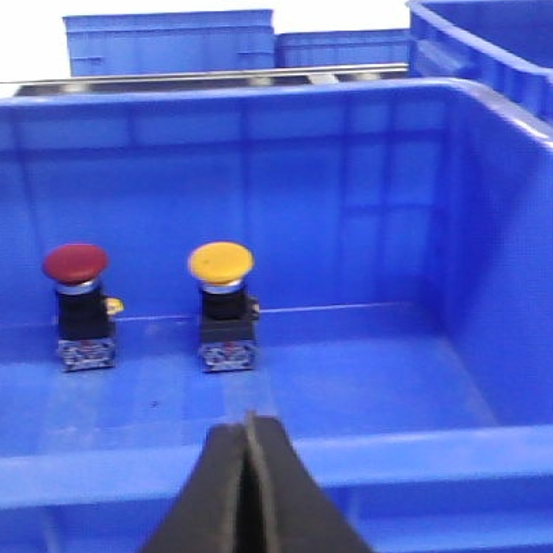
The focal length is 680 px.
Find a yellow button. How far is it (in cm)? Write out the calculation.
Location: (223, 262)
Endpoints: (188, 262), (252, 262)
Size in pixels = 252 - 188 = 64 px
Physical size ≈ 3.8 cm
Depth = focal length * physical size / size in pixels = 680 * 3.8 / 64 = 40.4 cm
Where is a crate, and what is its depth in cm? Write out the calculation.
Location: (198, 39)
Endpoints: (68, 46), (273, 39)
Size in pixels = sqrt((273 - 68)^2 + (46 - 39)^2) = 205 px
Physical size ≈ 43.0 cm
Depth = focal length * physical size / size in pixels = 680 * 43.0 / 205 = 142.6 cm
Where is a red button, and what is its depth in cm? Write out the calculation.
Location: (77, 262)
Endpoints: (43, 264), (106, 264)
Size in pixels = 106 - 43 = 63 px
Physical size ≈ 3.7 cm
Depth = focal length * physical size / size in pixels = 680 * 3.7 / 63 = 39.9 cm
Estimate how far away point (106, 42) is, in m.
1.41
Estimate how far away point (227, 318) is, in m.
0.42
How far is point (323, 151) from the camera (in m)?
0.44
